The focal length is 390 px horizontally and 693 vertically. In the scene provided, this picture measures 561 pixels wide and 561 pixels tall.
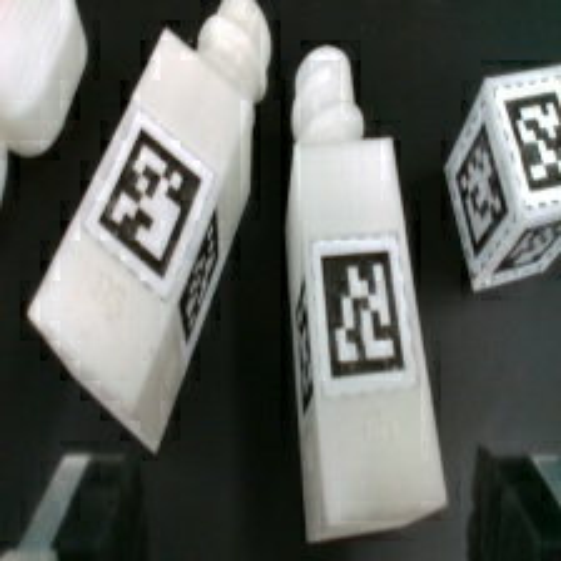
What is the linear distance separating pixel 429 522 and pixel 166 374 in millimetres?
84

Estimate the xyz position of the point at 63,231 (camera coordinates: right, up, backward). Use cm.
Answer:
(-7.4, 0.8, -13.4)

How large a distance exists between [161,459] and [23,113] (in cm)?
7.3

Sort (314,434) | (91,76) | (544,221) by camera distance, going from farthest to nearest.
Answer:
(91,76) → (544,221) → (314,434)

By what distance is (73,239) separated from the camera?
0.102 metres

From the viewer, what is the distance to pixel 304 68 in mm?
134

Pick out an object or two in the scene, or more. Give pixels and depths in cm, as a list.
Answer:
- cube (514, 164): 12.3 cm
- leg (351, 289): 10.7 cm

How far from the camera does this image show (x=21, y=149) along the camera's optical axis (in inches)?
5.00

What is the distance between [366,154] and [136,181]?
0.066 meters

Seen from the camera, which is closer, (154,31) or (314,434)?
(314,434)

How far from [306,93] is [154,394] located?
0.234ft

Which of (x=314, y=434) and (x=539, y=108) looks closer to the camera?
(x=314, y=434)

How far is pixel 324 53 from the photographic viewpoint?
133 millimetres

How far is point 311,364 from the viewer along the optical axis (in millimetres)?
102

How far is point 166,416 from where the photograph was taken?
0.394 feet

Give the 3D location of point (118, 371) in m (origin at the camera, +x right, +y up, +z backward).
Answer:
(-0.040, -0.013, -0.095)

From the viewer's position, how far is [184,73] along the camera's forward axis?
11.8 centimetres

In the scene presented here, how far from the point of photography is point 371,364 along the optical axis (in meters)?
0.102
